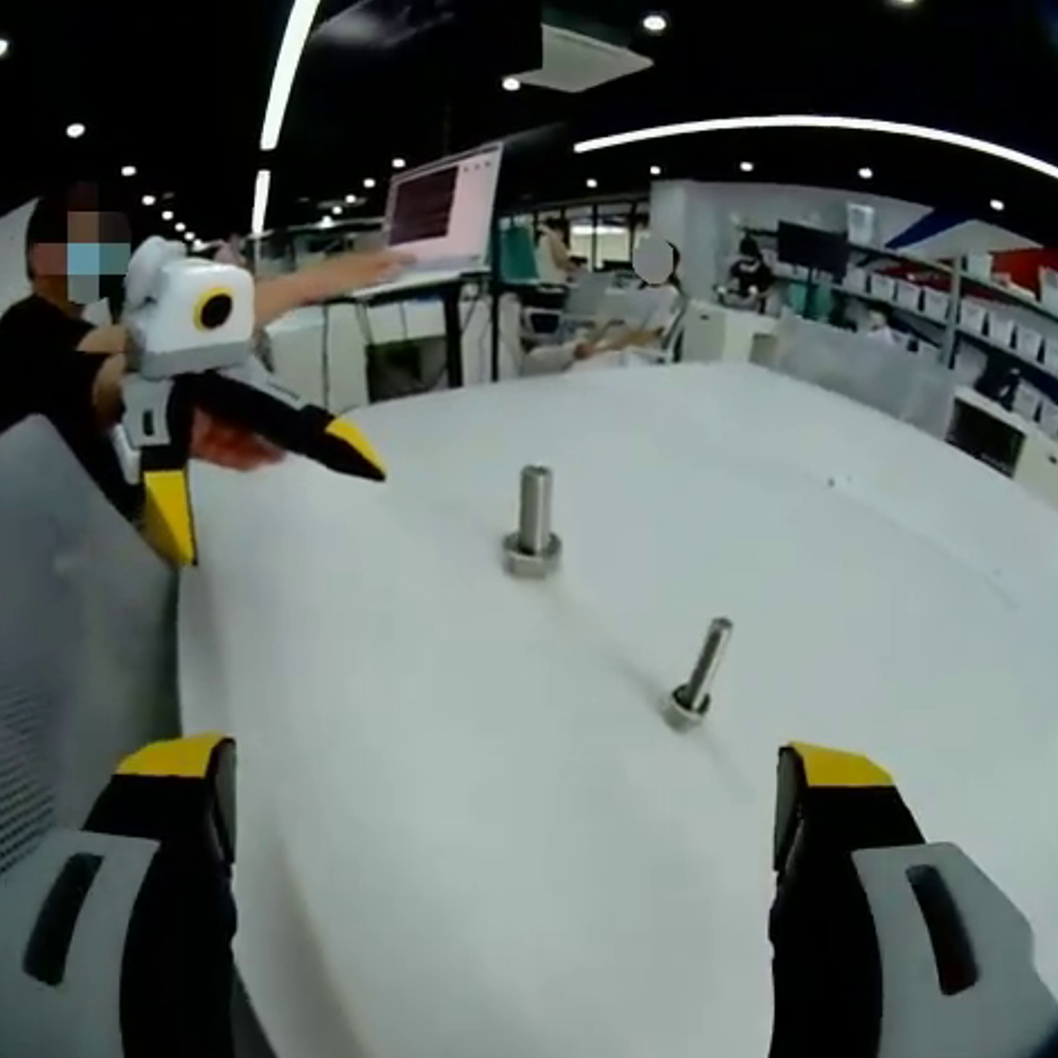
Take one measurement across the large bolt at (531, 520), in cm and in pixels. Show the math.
True size ≈ 6.8 cm
Edges: (531, 467), (531, 577)
Apparent size = 577 - 467 = 110 px
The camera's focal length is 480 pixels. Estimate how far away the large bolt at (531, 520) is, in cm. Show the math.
Distance from the camera = focal length × true size / apparent size = 480 × 6.8 / 110 = 29.7 cm
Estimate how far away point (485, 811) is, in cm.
16.8
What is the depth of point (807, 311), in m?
2.83
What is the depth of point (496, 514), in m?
0.37
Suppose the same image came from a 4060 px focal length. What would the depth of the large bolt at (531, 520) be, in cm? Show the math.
Distance from the camera = focal length × true size / apparent size = 4060 × 6.8 / 110 = 251.0 cm
